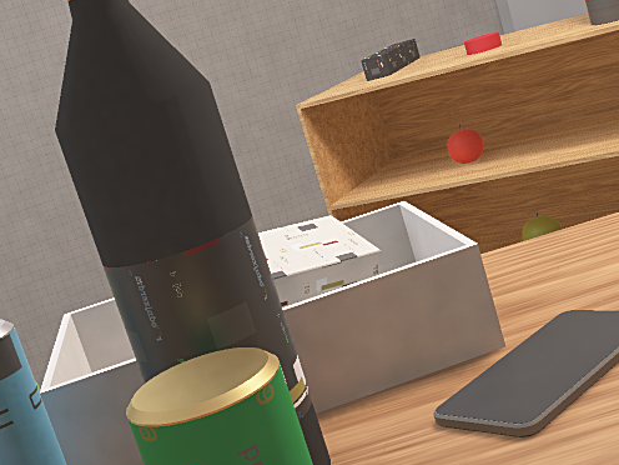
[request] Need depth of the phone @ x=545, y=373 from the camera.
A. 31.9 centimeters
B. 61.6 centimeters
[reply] B. 61.6 centimeters
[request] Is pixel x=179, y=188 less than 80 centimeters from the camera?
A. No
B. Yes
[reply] B. Yes
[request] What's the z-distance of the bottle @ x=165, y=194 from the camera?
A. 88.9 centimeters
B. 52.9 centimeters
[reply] B. 52.9 centimeters
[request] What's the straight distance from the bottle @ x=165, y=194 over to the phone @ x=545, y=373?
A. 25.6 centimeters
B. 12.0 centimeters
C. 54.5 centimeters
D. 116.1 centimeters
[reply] A. 25.6 centimeters
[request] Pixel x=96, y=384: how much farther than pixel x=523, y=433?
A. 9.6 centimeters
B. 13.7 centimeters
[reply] A. 9.6 centimeters
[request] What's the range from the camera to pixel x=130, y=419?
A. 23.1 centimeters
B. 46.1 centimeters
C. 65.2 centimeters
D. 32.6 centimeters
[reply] B. 46.1 centimeters
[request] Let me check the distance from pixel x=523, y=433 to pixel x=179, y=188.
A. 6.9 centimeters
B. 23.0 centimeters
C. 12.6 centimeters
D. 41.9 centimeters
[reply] B. 23.0 centimeters
